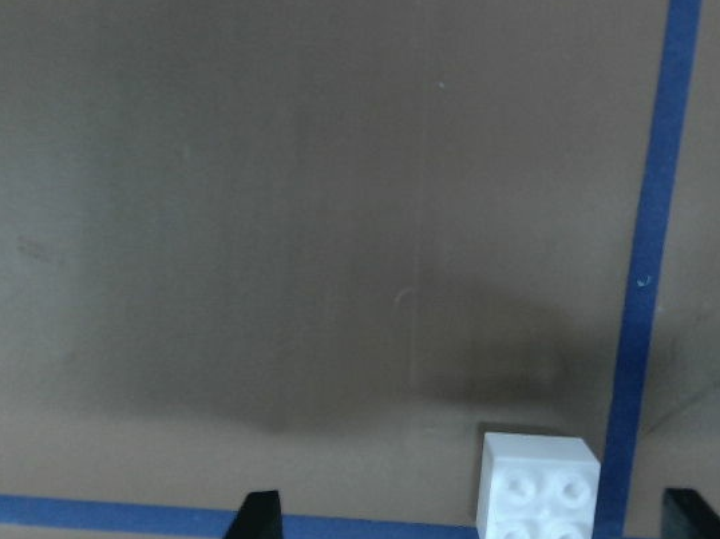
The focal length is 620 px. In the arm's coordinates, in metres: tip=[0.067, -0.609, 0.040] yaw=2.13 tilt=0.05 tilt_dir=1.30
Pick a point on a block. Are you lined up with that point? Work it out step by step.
Block: at (540, 496)
Spot straight below the gripper: (461, 438)
Gap right in the picture ≈ 0.022 m
Gap up in the picture ≈ -0.010 m
Picture right, in the arm's axes = (cos(yaw), sin(yaw)) = (cos(2.13), sin(2.13)) = (-0.531, 0.848)
Picture up, in the arm's axes = (-sin(yaw), cos(yaw)) = (-0.848, -0.531)
Move = gap right × picture right + gap up × picture up = 0.022 × (-0.531, 0.848) + (-0.010) × (-0.848, -0.531) = (-0.003, 0.024) m
Goal = tip + move = (0.067, -0.609) + (-0.003, 0.024) = (0.064, -0.585) m
Length of the move = √((-0.003)² + 0.024²) = 0.024 m
Lined up (within 0.02 m)? 0.024 ≥ 0.02, so no
